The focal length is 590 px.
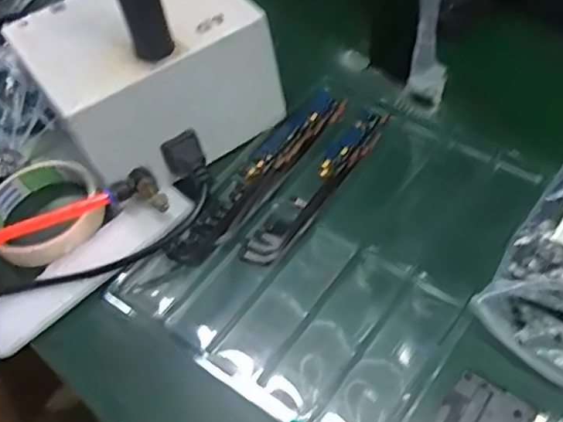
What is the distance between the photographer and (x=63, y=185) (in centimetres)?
51.7

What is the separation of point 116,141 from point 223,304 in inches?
5.47

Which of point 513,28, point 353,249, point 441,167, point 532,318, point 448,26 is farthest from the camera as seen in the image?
point 513,28

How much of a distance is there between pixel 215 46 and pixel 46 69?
0.115 meters

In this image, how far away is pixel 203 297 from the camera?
41.7 cm

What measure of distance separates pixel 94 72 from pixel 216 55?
0.084m

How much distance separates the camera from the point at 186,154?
0.446 meters

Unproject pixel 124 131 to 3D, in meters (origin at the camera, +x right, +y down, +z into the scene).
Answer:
(-0.109, -0.056, 0.435)

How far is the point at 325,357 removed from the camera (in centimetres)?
37.8

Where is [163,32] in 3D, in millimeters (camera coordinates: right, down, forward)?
(-78, -119, 414)

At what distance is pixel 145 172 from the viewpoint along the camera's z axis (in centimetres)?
46.3

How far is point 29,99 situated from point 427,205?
363 millimetres

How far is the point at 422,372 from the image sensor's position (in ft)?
1.178

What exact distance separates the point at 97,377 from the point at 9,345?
2.67 inches

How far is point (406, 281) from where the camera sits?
398mm

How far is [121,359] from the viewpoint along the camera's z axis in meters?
0.400

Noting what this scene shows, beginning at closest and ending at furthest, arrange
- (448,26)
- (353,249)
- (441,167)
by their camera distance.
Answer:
1. (353,249)
2. (441,167)
3. (448,26)

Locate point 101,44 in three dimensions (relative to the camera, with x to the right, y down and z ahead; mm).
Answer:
(-128, -120, 450)

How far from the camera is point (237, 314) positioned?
16.02 inches

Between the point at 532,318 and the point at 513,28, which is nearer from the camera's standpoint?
the point at 532,318

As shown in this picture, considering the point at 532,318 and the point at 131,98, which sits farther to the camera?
the point at 131,98

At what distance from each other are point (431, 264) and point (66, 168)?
300 mm
